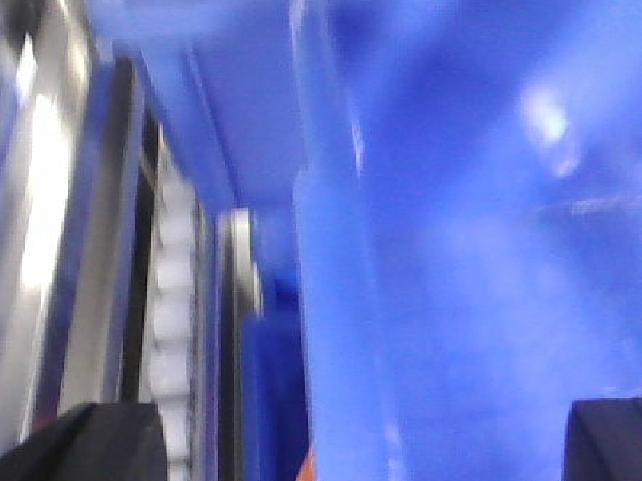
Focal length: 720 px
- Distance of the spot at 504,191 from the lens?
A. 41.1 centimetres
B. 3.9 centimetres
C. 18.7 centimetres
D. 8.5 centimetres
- A
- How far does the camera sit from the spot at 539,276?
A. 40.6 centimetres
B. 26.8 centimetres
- A
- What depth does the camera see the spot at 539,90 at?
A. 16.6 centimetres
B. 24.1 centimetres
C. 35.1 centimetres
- C
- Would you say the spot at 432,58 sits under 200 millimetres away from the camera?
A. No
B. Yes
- A
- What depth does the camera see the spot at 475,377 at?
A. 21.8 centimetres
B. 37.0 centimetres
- B
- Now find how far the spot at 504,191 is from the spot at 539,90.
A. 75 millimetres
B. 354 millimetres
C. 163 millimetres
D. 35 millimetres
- A
